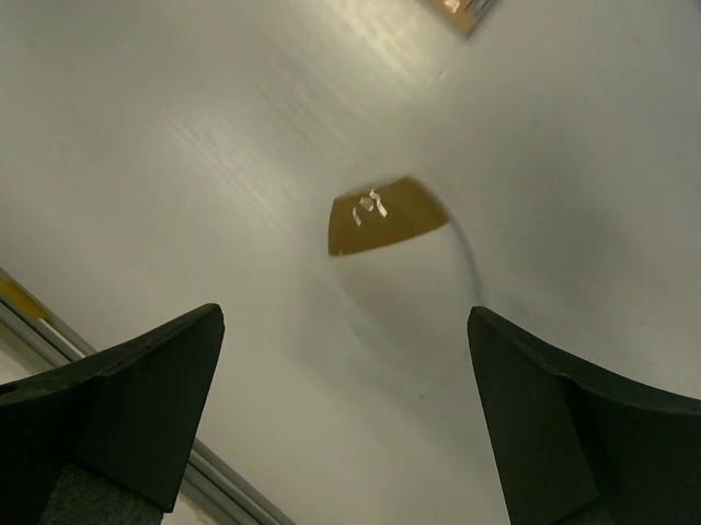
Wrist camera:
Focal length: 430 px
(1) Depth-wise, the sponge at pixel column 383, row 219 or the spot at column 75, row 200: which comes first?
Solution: The sponge at pixel column 383, row 219.
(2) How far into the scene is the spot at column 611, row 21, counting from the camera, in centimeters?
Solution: 15.9 centimeters.
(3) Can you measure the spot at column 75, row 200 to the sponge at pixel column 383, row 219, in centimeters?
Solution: 16.9 centimeters.
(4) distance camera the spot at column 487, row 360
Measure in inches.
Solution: 4.9 inches.
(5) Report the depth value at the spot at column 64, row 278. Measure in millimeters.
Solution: 250 millimeters.
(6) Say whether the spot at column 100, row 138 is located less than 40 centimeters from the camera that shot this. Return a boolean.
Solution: True
